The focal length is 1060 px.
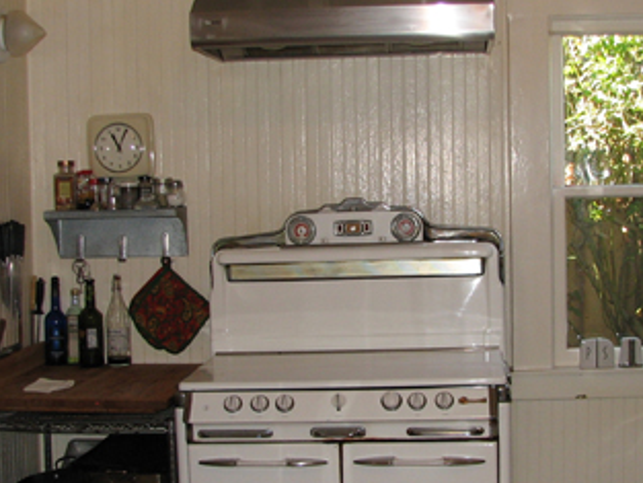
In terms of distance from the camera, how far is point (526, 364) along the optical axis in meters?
3.69

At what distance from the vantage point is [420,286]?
11.6 ft

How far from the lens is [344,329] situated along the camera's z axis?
3.57m

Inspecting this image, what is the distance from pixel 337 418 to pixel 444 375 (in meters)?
0.33

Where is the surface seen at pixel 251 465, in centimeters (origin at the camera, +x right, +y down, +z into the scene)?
(-20, 65, 306)

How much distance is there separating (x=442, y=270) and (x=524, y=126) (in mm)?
585

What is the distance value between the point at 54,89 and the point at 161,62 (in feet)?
1.29

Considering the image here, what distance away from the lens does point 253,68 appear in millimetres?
3735

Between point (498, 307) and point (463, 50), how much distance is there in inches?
34.2

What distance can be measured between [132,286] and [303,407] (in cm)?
104

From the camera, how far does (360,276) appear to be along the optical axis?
3.56 metres

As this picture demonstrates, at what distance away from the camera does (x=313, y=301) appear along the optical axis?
141 inches

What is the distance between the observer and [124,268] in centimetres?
381

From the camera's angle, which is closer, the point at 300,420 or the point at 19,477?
the point at 300,420

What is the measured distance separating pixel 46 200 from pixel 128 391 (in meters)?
0.91

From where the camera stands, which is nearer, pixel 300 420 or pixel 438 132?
pixel 300 420

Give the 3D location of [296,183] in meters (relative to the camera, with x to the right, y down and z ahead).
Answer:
(-0.09, -0.20, 3.76)

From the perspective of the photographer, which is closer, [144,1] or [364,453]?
[364,453]

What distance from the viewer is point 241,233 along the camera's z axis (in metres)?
3.78

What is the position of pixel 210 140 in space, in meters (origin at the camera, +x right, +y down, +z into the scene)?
(-0.39, -0.35, 3.77)

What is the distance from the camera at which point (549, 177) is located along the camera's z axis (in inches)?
144
